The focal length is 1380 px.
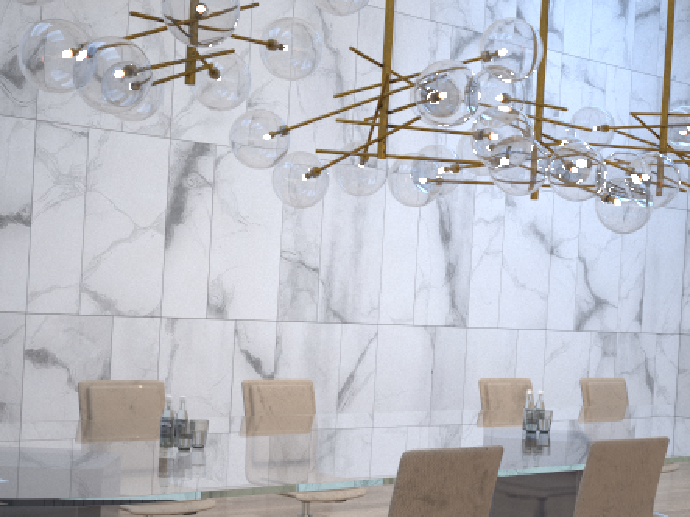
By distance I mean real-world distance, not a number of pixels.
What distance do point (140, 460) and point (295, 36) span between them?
202 centimetres

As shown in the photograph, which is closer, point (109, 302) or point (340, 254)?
point (109, 302)

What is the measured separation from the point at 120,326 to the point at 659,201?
13.8ft

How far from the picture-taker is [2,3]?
357 inches

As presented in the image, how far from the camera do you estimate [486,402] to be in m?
8.84

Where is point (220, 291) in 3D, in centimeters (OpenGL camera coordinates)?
(-89, -25, -1014)

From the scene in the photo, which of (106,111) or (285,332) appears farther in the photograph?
(285,332)

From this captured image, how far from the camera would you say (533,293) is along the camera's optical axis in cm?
1224

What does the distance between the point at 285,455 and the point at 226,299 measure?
4.54 metres

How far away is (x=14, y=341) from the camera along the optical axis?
915 cm

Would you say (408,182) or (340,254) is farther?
(340,254)

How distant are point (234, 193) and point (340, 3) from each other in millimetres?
4365

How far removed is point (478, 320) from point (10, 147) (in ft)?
14.5

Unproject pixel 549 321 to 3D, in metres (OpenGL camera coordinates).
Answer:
(1.84, -0.57, -12.38)

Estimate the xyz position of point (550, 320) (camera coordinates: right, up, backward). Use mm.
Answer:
(1860, -556, -12388)

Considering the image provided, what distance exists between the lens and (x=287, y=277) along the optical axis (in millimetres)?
10513

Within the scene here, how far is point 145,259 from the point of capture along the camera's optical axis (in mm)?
9741

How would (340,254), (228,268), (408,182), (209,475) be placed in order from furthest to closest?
(340,254)
(228,268)
(408,182)
(209,475)

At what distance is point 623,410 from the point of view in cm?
886

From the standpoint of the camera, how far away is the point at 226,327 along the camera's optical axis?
33.4 ft

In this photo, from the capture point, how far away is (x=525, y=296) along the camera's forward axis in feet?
39.9

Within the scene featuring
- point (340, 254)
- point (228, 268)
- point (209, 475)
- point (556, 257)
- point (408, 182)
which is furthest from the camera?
point (556, 257)

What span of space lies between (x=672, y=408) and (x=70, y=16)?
477cm
